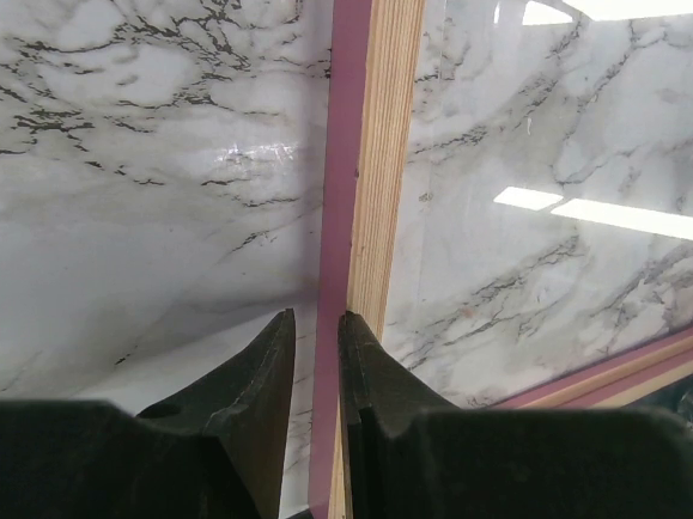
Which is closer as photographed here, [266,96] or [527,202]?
[266,96]

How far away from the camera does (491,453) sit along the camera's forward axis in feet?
0.107

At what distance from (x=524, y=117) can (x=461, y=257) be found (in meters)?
0.059

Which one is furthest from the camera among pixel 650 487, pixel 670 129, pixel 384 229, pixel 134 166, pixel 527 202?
pixel 670 129

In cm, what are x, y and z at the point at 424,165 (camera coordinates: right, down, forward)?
(2.7, -3.3, 16.4)

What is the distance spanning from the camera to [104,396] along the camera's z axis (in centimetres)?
14.2

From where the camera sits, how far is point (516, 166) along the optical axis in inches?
7.37

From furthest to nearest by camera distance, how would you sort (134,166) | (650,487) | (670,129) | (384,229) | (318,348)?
(670,129), (318,348), (384,229), (134,166), (650,487)

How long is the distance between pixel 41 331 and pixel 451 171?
140 mm

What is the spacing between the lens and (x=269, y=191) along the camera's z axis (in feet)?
0.458

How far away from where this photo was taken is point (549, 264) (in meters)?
0.228

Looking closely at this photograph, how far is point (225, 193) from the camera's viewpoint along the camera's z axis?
13.3 centimetres

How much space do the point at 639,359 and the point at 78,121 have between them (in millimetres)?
352

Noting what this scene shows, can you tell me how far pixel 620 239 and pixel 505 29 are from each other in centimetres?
14.9

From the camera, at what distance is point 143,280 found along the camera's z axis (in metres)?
0.132

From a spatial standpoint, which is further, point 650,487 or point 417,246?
point 417,246

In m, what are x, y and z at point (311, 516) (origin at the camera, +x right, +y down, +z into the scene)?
(-0.017, 0.123, 0.222)

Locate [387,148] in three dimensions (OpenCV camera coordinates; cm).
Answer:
(1.2, -3.2, 13.6)

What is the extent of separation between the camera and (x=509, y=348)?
24.4 centimetres

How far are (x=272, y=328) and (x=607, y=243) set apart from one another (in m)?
0.200

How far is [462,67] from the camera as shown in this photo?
0.506ft

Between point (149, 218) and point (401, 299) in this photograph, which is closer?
point (149, 218)

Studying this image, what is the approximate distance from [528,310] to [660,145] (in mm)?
103
